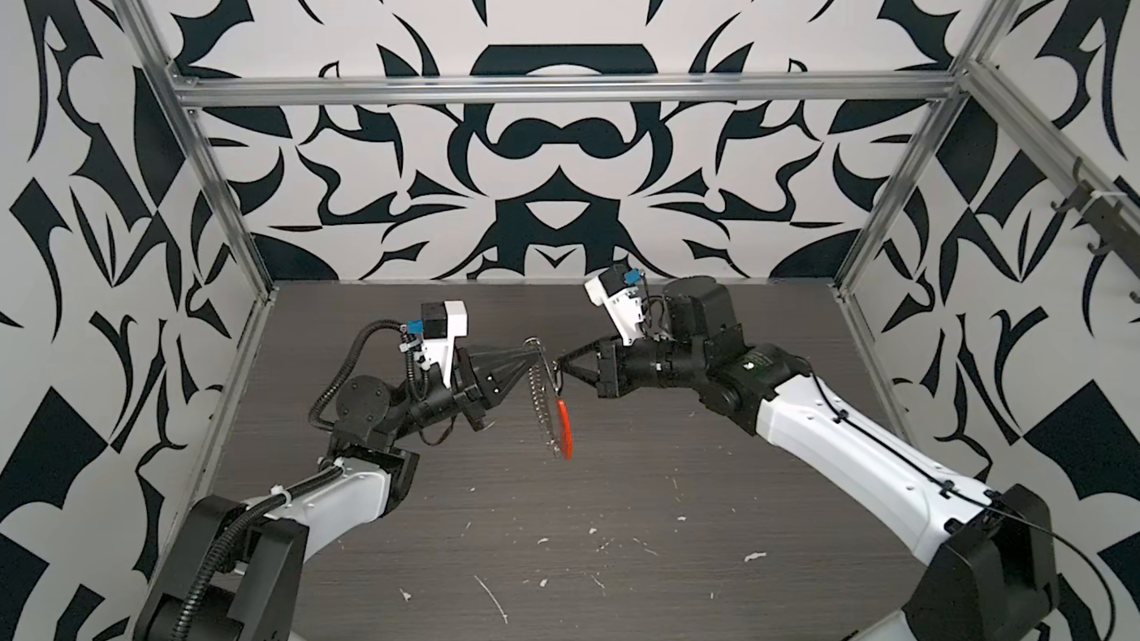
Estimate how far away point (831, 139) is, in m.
1.056
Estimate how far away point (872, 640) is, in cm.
57.9
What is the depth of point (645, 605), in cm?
84.7
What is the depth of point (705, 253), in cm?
125.2
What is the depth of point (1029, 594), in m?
0.465
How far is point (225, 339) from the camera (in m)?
1.169
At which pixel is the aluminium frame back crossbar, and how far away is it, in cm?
(933, 90), 96.5 cm
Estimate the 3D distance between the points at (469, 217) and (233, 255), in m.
0.463
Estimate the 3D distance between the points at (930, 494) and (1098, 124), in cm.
59.2
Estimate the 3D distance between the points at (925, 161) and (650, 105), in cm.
48.1
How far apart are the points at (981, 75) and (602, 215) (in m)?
0.606
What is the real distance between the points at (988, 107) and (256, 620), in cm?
108.9
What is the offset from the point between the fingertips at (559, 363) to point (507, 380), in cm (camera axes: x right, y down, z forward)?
-6.4, 1.9, -6.3
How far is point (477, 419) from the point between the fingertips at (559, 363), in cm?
14.6
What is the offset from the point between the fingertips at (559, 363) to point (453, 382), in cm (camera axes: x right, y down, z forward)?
-12.2, 1.8, -10.4
